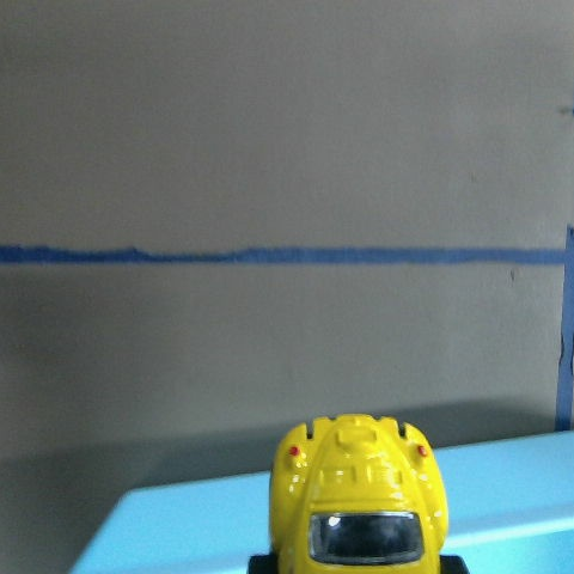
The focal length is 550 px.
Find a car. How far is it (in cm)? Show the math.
Location: (356, 483)
Opposite edges: (270, 493), (444, 493)
Apparent size = 444 - 270 = 174 px
Real size: about 4.2 cm
Depth = focal length * real size / apparent size = 550 * 4.2 / 174 = 13.3 cm
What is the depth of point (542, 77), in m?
0.314
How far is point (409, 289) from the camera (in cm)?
32.1
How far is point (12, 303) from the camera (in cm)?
29.9
